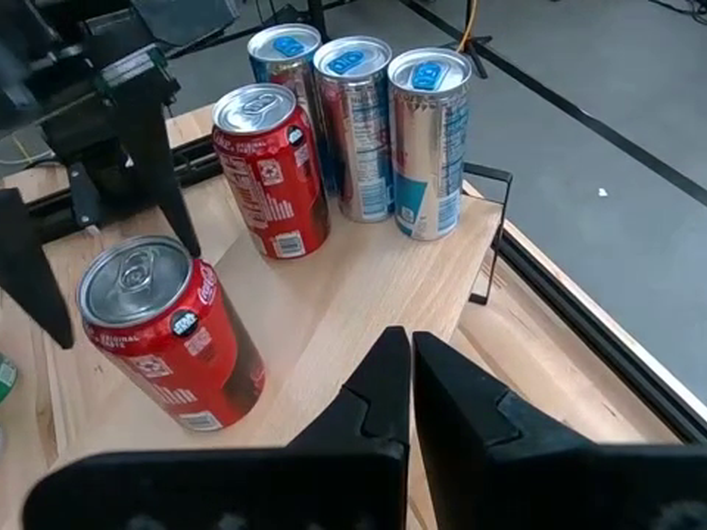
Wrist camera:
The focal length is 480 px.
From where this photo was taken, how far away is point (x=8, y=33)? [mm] 152 mm.
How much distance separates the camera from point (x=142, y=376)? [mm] 241 mm.
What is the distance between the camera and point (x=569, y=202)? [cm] 173.4 cm.
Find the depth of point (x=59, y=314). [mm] 219 mm.
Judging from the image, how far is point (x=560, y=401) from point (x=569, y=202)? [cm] 148.0 cm.
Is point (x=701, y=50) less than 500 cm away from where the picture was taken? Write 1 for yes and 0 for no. 1
